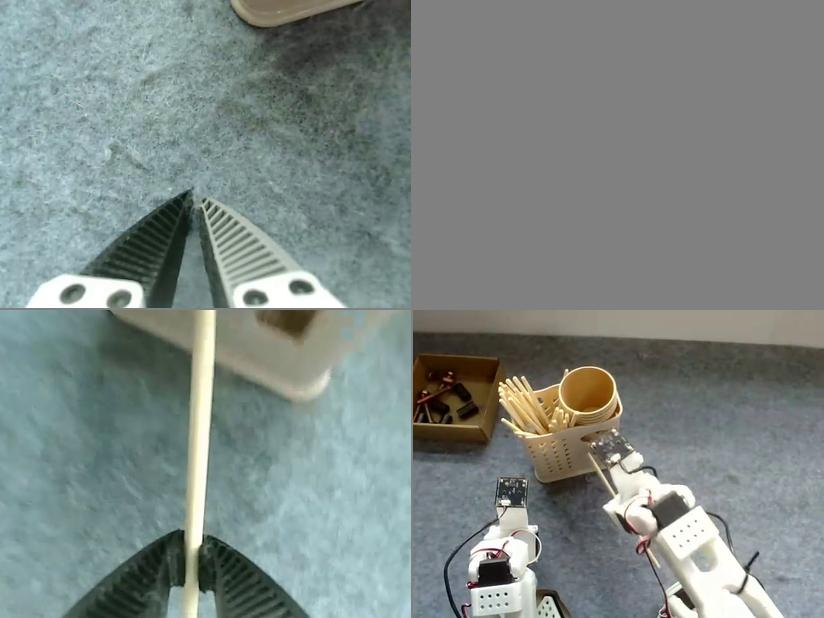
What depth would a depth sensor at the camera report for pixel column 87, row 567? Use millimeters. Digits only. 202
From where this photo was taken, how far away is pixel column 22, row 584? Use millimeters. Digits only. 201
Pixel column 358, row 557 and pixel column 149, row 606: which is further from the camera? pixel column 358, row 557
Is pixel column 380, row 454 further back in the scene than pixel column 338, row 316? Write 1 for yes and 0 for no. 1
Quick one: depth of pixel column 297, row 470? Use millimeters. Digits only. 206
